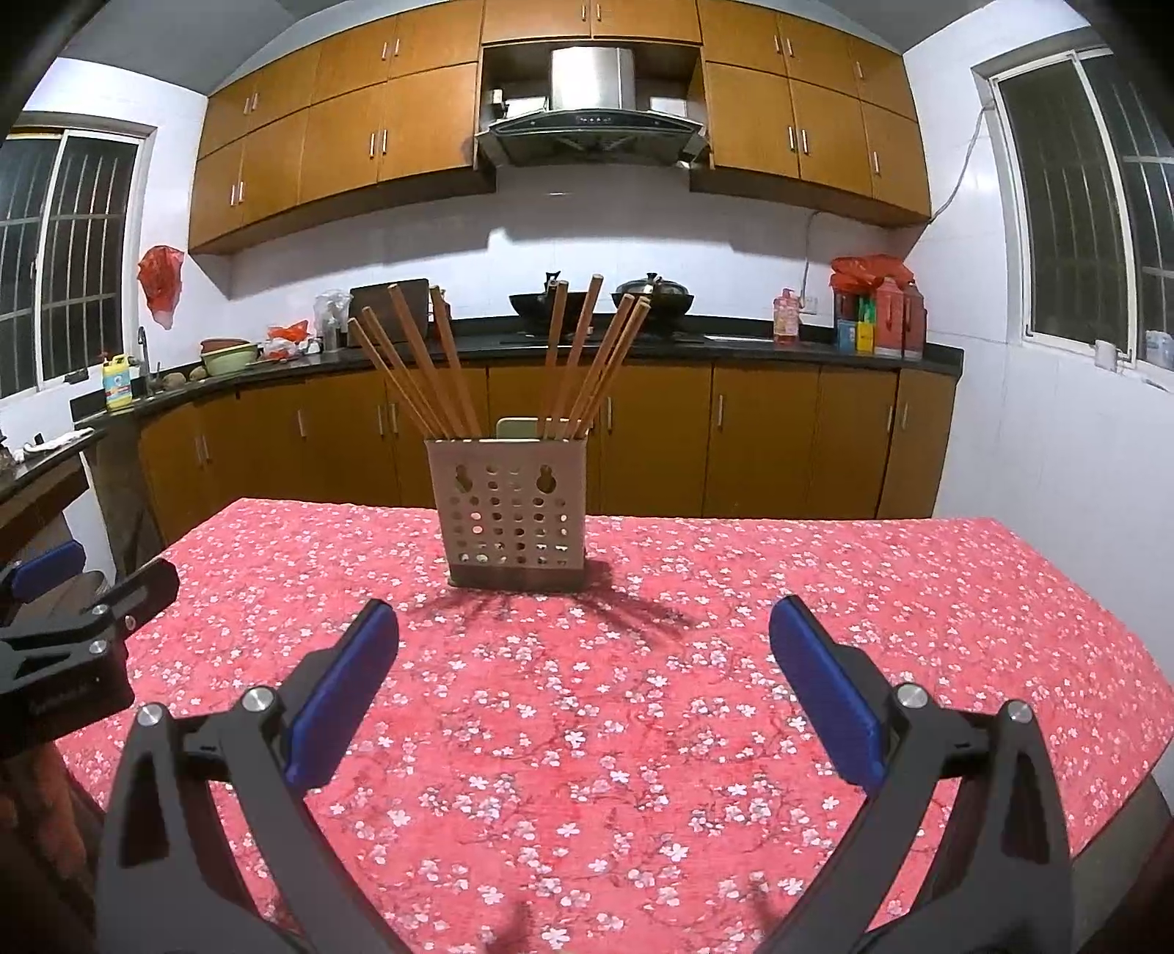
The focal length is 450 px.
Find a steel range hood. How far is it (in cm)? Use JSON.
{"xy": [593, 120], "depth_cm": 123.9}
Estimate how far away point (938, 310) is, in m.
1.46
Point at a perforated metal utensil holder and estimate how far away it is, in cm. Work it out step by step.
Position in the image: (511, 501)
Edges: (439, 514), (584, 515)
Apparent size = √((584 - 439)² + (515 - 514)²) = 145 px
True size ≈ 12.6 cm
Depth = focal length · true size / apparent size = 450 · 12.6 / 145 = 39.1 cm
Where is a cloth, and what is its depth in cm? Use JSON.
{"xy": [605, 766], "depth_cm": 22.3}
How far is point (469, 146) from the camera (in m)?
1.32
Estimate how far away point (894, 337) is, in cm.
154.2
